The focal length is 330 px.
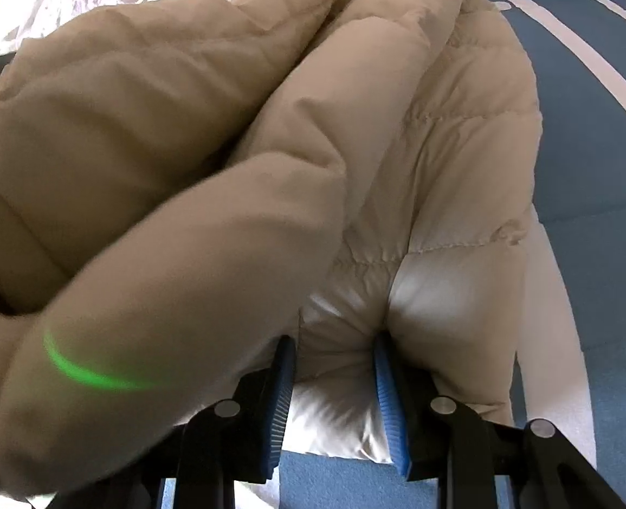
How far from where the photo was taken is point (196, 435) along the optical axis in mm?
64

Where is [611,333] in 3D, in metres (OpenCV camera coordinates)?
(0.119, 0.032, 0.091)

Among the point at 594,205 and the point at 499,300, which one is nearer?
the point at 499,300

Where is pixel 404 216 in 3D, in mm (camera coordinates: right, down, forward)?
(25, -10, 89)

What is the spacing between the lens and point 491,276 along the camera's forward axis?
3.10 inches

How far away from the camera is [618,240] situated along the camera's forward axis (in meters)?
0.10

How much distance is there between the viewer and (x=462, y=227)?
0.08m

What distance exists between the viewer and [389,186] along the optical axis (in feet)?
0.29

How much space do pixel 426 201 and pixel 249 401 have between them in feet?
0.23

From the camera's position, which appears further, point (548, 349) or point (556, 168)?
point (556, 168)

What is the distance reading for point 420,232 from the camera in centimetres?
8.8

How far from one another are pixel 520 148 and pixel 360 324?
0.234 ft

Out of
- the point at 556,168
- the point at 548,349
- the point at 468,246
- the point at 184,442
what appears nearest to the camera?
the point at 184,442

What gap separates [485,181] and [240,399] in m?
0.09

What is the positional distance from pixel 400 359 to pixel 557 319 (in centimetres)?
7.1

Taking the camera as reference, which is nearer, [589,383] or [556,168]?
[589,383]

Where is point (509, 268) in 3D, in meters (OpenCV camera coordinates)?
(0.052, 0.004, 0.078)

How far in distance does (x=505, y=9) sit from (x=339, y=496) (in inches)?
15.87

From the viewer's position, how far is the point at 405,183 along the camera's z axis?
8.7 centimetres

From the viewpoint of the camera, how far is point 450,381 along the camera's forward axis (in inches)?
3.39

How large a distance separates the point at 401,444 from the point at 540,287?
0.09 metres

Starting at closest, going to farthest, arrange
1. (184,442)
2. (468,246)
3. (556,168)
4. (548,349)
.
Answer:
(184,442) < (468,246) < (548,349) < (556,168)

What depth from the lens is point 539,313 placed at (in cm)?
11.0
